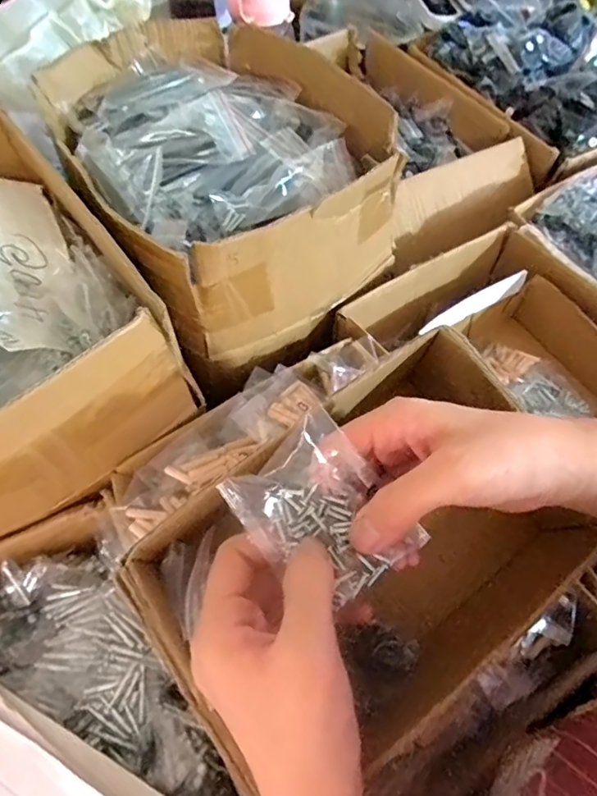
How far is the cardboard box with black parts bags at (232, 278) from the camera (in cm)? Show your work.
Edges: (118, 31), (317, 344)
Actual size ≈ 37.9 cm
Size in the image = √((317 − 118)² + (344 − 31)²) = 371 px
Focal length ≈ 520 px
Depth = focal length × actual size ÷ size in the image = 520 × 37.9 ÷ 371 = 53.1 cm
